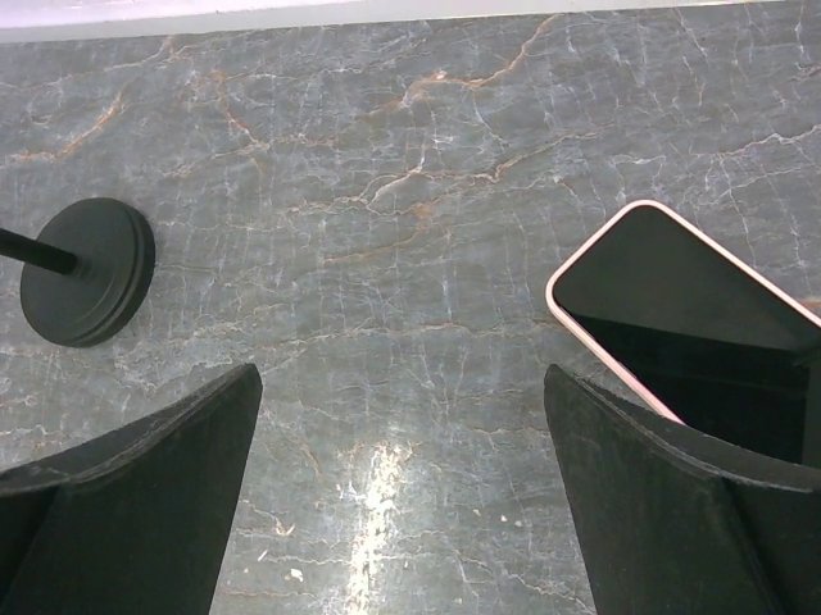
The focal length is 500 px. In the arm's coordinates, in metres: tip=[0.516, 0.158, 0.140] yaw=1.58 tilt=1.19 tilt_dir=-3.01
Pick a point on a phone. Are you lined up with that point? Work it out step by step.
Phone: pixel (720, 351)
Going straight down, the gripper lands at: (474, 415)
Gap right in the picture: about 0.114 m
Gap up in the picture: about 0.022 m
Picture right, in the arm's axes = (cos(yaw), sin(yaw)) = (cos(1.58), sin(1.58)) = (-0.009, 1.000)
Picture up, in the arm's axes = (-sin(yaw), cos(yaw)) = (-1.000, -0.009)
Move = gap right * picture right + gap up * picture up = 0.114 * (-0.009, 1.000) + 0.022 * (-1.000, -0.009) = (-0.023, 0.114) m
New position = tip + move = (0.516, 0.158) + (-0.023, 0.114) = (0.493, 0.272) m
Length of the move = sqrt((-0.023)^2 + 0.114^2) = 0.116 m
Lined up (within 0.02 m)? 0.116 >= 0.02, so no
